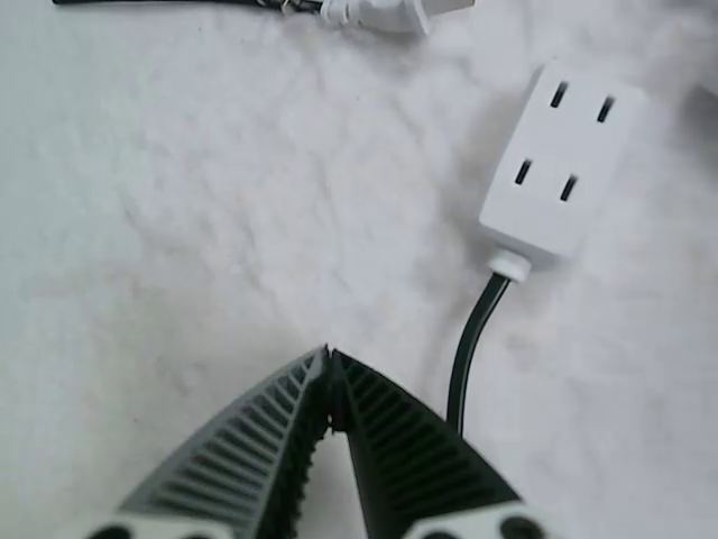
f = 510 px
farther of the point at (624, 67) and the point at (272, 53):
the point at (272, 53)
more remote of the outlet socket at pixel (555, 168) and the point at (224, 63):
the point at (224, 63)
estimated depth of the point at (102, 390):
17 cm
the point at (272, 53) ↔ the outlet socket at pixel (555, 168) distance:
10 cm
